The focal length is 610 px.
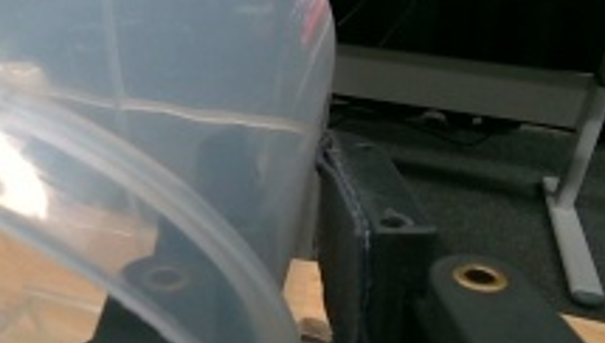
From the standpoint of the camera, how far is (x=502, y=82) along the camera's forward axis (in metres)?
1.647

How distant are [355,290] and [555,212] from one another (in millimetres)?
1754

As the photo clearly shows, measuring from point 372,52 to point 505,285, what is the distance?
1.666 m

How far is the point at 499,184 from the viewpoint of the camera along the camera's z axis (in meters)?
1.859

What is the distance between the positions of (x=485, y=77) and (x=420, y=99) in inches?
6.97

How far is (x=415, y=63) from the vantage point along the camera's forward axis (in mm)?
1666

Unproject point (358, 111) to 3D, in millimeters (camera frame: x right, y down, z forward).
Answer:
(192, -214, 2175)

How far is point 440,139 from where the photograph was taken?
6.744 feet

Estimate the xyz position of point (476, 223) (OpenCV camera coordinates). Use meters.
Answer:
(0.454, 0.135, 1.681)

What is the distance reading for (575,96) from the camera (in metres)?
1.627

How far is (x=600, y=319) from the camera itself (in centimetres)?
142.7

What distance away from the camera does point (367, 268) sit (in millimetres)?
79

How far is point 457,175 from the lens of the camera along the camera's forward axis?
6.159ft

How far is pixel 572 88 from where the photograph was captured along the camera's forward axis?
5.301 ft

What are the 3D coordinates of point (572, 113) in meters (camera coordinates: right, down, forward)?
(0.691, -0.152, 1.654)

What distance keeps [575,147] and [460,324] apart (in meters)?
1.729
